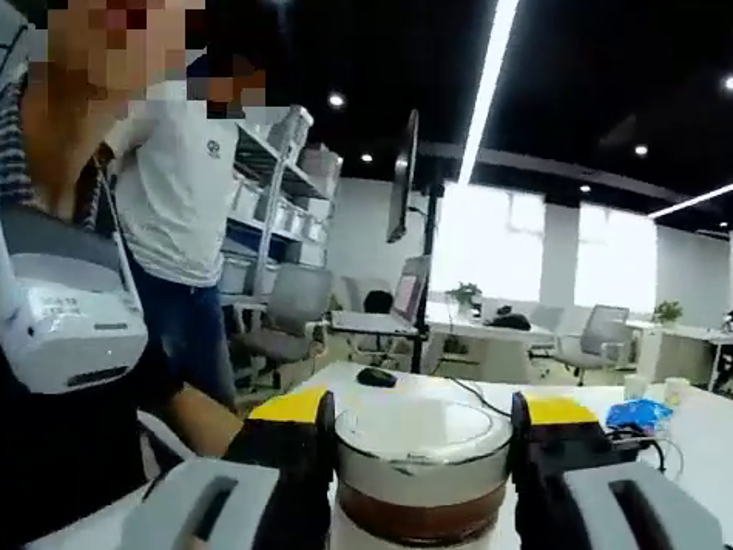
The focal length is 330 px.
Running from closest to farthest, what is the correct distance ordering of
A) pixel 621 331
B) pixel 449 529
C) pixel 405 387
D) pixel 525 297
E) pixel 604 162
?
pixel 449 529 → pixel 405 387 → pixel 621 331 → pixel 604 162 → pixel 525 297

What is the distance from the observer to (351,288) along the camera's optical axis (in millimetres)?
2582

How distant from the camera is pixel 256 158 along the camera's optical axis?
7.361ft

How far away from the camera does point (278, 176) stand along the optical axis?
231.1 cm

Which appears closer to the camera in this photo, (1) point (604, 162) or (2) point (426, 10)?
(2) point (426, 10)

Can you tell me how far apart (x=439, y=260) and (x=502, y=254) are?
0.932 metres

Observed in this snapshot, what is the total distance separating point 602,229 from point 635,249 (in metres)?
0.689

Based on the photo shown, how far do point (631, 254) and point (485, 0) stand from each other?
4386 mm

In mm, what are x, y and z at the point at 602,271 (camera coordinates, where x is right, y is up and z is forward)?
(3516, 0, 3967)

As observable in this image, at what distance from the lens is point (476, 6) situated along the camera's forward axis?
5.426 ft

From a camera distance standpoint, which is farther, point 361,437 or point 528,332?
point 528,332

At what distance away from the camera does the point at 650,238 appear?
3761 mm

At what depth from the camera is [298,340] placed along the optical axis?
2057mm

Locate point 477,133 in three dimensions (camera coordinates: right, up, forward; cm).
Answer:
(111.9, 146.1, 299.4)

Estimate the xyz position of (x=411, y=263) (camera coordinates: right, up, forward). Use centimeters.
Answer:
(16.3, 4.2, 118.0)

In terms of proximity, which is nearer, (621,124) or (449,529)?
(449,529)

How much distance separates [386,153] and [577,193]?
9.987 feet

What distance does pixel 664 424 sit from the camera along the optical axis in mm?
396

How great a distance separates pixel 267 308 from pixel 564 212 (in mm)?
4355

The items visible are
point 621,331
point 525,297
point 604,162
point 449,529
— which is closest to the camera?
point 449,529

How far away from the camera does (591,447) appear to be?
0.060 m

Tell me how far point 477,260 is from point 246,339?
351.3 cm

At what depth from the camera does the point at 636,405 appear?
0.453 metres
